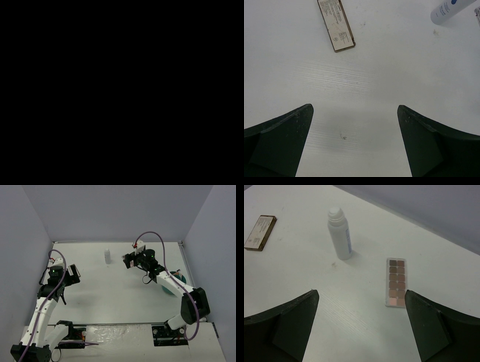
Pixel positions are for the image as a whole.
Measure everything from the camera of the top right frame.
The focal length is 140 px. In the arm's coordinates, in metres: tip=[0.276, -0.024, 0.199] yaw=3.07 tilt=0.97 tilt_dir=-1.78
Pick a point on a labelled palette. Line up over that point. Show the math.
Labelled palette: at (336, 24)
Going straight down, the gripper lands at: (343, 104)
Error right in the image: about -0.018 m
Error up in the image: about 0.182 m
Image right, in the arm's axes = (cos(yaw), sin(yaw)) = (cos(3.07), sin(3.07)) = (-0.997, 0.072)
Image up, in the arm's axes = (-sin(yaw), cos(yaw)) = (-0.072, -0.997)
Move = error right * image right + error up * image up = -0.018 * (-0.997, 0.072) + 0.182 * (-0.072, -0.997) = (0.005, -0.183) m
Goal = tip + move = (0.276, -0.024) + (0.005, -0.183) = (0.281, -0.207) m
Length of the move = sqrt(0.005^2 + (-0.183)^2) = 0.183 m
Already lined up (within 0.02 m)? 0.183 >= 0.02, so no
